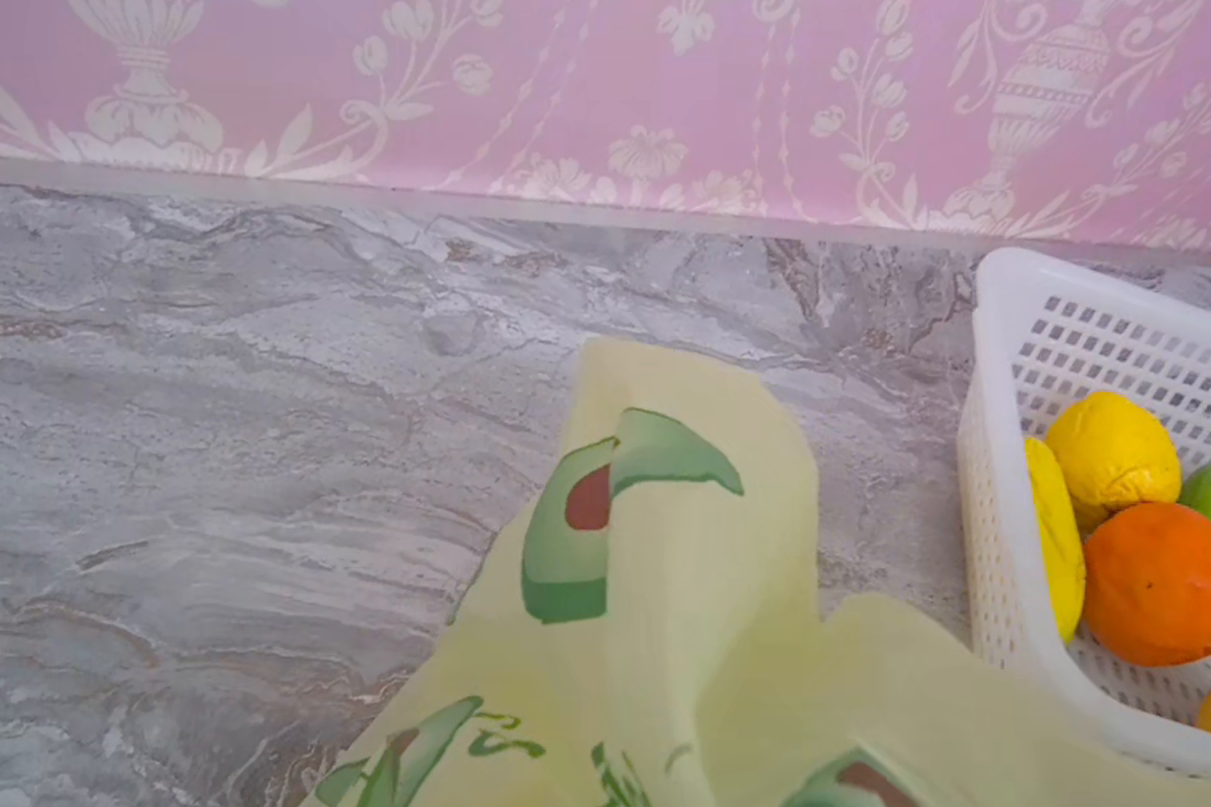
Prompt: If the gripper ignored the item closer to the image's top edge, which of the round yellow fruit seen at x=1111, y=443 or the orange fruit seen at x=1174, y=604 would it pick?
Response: the orange fruit

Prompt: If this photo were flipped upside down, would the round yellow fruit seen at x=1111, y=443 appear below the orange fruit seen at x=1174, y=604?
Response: yes

